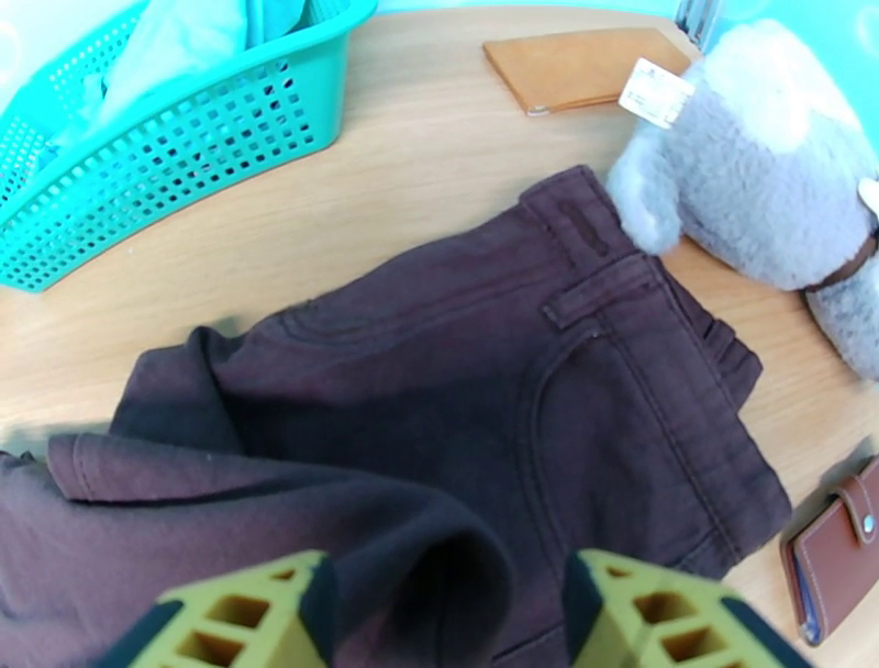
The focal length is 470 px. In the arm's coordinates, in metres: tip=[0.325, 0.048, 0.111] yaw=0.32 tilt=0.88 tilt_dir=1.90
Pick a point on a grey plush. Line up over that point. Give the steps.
Grey plush: pixel (758, 154)
Where the gripper would land: (461, 554)
Offset right in the picture: about 0.129 m
Offset up in the picture: about 0.141 m
Picture right, in the arm's axes = (cos(yaw), sin(yaw)) = (cos(0.32), sin(0.32)) = (0.949, 0.315)
Picture up, in the arm's axes = (-sin(yaw), cos(yaw)) = (-0.315, 0.949)
Move = offset right * picture right + offset up * picture up = 0.129 * (0.949, 0.315) + 0.141 * (-0.315, 0.949) = (0.078, 0.174) m
New position = tip + move = (0.325, 0.048) + (0.078, 0.174) = (0.403, 0.222) m
Length of the move = sqrt(0.078^2 + 0.174^2) = 0.191 m
Lined up before moving (within 0.02 m)? 0.191 >= 0.02, so no
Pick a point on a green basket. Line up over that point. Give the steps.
Green basket: pixel (165, 166)
Where the gripper would land: (461, 554)
Offset right in the picture: about -0.163 m
Offset up in the picture: about 0.186 m
Picture right, in the arm's axes = (cos(yaw), sin(yaw)) = (cos(0.32), sin(0.32)) = (0.949, 0.315)
Picture up, in the arm's axes = (-sin(yaw), cos(yaw)) = (-0.315, 0.949)
Move = offset right * picture right + offset up * picture up = -0.163 * (0.949, 0.315) + 0.186 * (-0.315, 0.949) = (-0.213, 0.125) m
New position = tip + move = (0.325, 0.048) + (-0.213, 0.125) = (0.112, 0.173) m
Length of the move = sqrt((-0.213)^2 + 0.125^2) = 0.247 m
Lined up before moving (within 0.02 m)? 0.247 >= 0.02, so no
